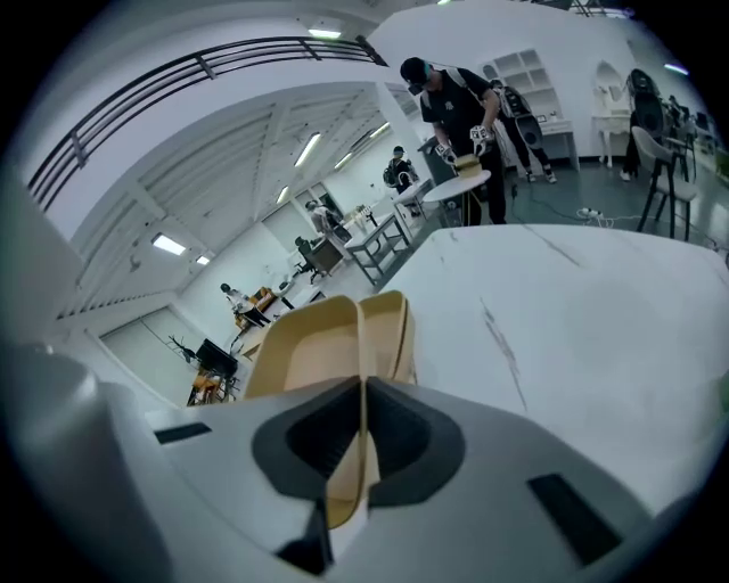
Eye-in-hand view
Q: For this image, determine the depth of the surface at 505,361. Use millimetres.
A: around 155 millimetres
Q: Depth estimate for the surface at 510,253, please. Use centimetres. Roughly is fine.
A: around 25 centimetres
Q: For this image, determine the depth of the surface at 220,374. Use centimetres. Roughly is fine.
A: around 283 centimetres
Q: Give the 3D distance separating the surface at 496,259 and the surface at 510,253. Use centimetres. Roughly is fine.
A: around 3 centimetres
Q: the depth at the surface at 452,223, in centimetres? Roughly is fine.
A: around 173 centimetres
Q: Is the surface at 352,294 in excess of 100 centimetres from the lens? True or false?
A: true
